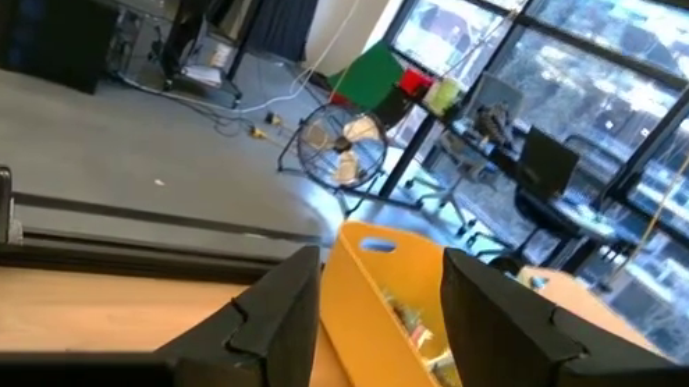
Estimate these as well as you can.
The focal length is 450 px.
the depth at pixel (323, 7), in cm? 444 centimeters.
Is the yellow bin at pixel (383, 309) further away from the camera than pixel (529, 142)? Nope.
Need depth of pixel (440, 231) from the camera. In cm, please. 333 centimeters.
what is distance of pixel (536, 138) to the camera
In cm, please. 233 centimeters.
